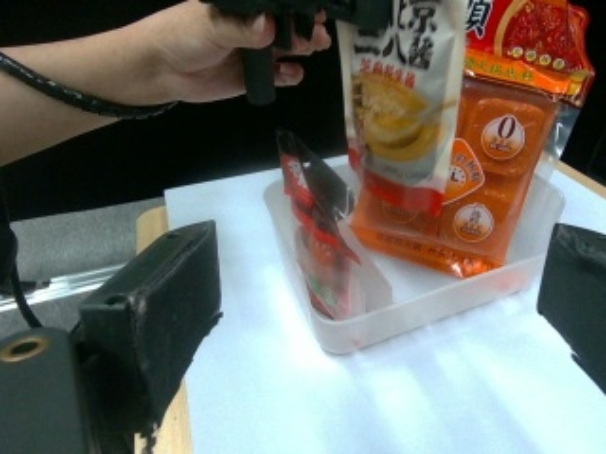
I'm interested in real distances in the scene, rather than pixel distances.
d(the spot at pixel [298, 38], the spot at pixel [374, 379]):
25cm
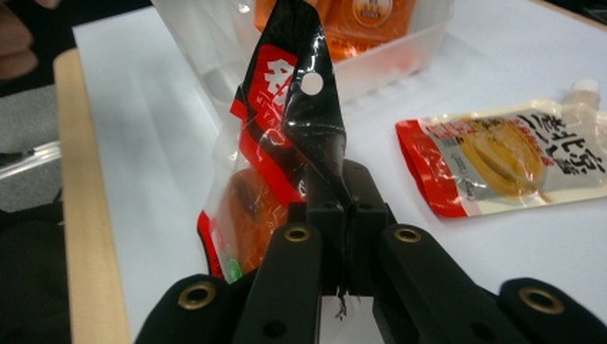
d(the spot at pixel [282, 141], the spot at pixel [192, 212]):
14cm
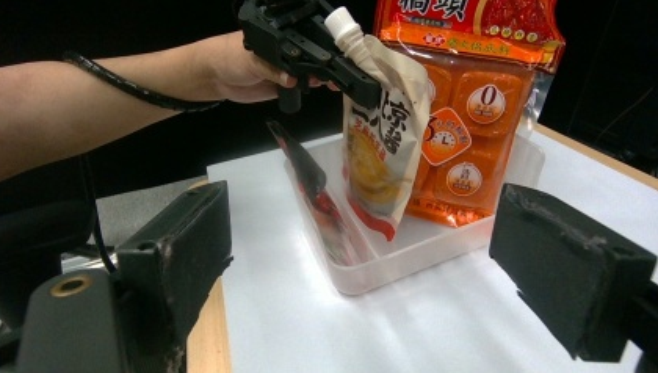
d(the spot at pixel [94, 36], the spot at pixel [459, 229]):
111cm
